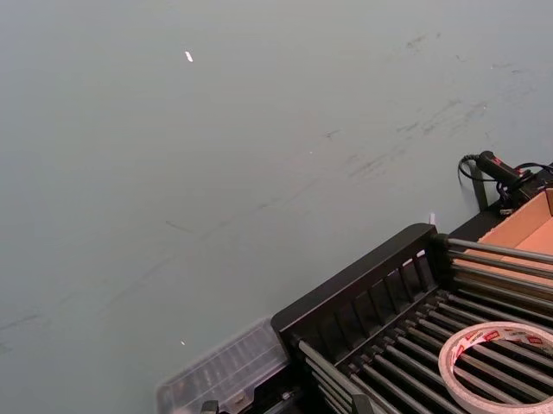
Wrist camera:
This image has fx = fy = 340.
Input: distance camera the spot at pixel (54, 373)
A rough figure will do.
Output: That's 42 cm.
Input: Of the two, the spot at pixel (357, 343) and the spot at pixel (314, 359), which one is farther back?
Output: The spot at pixel (357, 343), by depth.
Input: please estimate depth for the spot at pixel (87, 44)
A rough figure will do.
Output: 33 cm or so.
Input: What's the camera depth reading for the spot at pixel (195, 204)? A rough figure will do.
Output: About 42 cm from the camera.
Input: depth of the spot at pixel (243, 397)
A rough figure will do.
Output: Somewhere near 41 cm.
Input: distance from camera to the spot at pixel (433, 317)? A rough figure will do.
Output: I'd estimate 42 cm.
